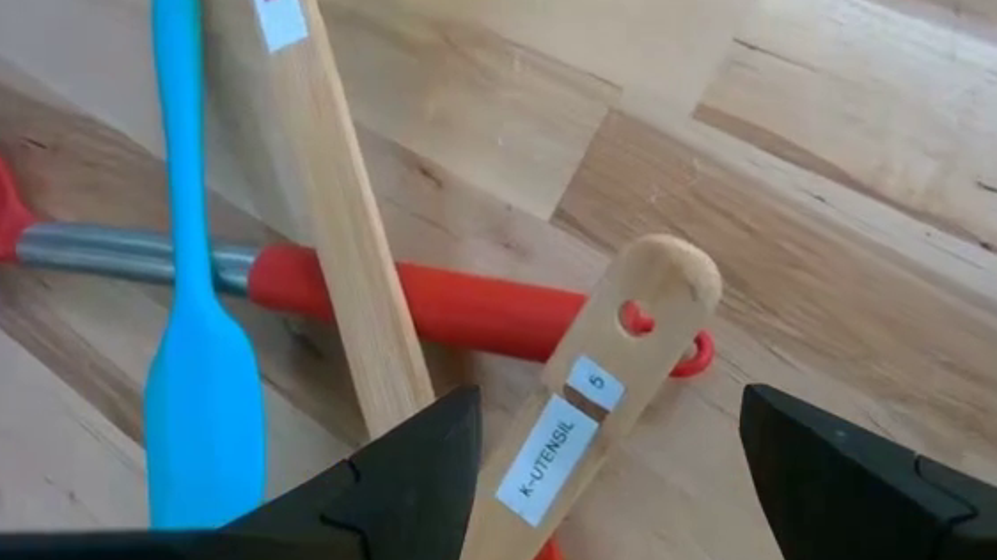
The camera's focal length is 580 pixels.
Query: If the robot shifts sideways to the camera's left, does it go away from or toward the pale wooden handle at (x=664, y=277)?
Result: Away from
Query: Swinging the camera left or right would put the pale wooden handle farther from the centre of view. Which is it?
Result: Left
